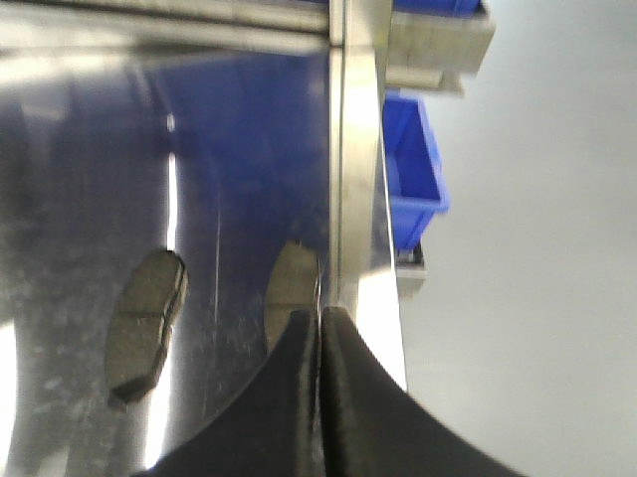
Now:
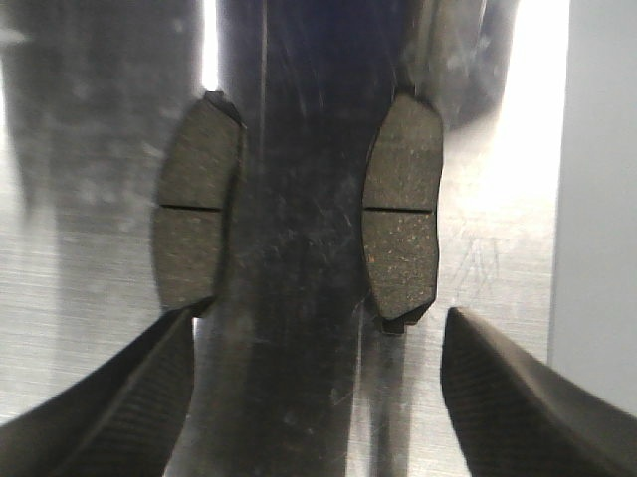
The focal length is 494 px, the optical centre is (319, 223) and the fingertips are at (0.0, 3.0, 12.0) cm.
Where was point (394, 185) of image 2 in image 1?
[285, 291]
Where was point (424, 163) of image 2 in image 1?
[305, 277]
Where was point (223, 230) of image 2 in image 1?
[162, 330]
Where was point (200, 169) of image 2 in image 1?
[151, 289]
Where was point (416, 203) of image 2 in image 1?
[300, 300]
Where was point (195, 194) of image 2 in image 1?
[145, 304]
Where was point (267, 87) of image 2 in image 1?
[204, 247]
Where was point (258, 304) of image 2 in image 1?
[182, 387]
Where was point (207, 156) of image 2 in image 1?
[157, 281]
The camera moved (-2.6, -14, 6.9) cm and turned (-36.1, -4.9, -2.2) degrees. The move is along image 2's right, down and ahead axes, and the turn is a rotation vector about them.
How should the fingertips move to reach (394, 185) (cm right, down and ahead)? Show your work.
Match in image 1: (285, 291)
Lens distortion: small
Corrected for the turn = (285, 291) rotated by (36.1, 4.9, 2.2) degrees = (331, -43)
Parallax in y = -43 − 185 = -228 px
Pixels from centre = -43 − 223 = -266 px
Depth = (focal length × move down − pixels from centre × move ahead) / parallax = (494 × (-14) − (-266) × 6.9) / (-228) = (-6916 − (-1835.4)) / (-228) = -5080.6 / (-228) = 22.3 cm
Right of the camera = (x − centre x) × depth / focal length = (394 − 319) × 22.3 / 494 = 3.4 cm
Down from the camera = (y − centre y) × depth / focal length = (185 − 223) × 22.3 / 494 = -1.7 cm
From the fingertips = (right, down, depth) − fingertips = (3.4, -1.7, 22.3) − (0.0, 3.0, 12.0) = (3.4, -4.7, 10.3) cm
Would closing now pinch that exact spot? no
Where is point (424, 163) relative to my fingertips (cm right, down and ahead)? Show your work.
Match in image 1: (305, 277)
Lens distortion: small
Corrected for the turn = (305, 277) rotated by (36.1, 4.9, 2.2) degrees = (354, -61)
Parallax in y = -61 − 163 = -224 px
Pixels from centre = -61 − 223 = -284 px
Depth = (focal length × move down − pixels from centre × move ahead) / parallax = (494 × (-14) − (-284) × 6.9) / (-224) = (-6916 − (-1959.6)) / (-224) = -4956.4 / (-224) = 22.1 cm
Right of the camera = (x − centre x) × depth / focal length = (424 − 319) × 22.1 / 494 = 4.7 cm
Down from the camera = (y − centre y) × depth / focal length = (163 − 223) × 22.1 / 494 = -2.7 cm
From the fingertips = (right, down, depth) − fingertips = (4.7, -2.7, 22.1) − (0.0, 3.0, 12.0) = (4.7, -5.7, 10.1) cm
Would closing now pinch that exact spot? no
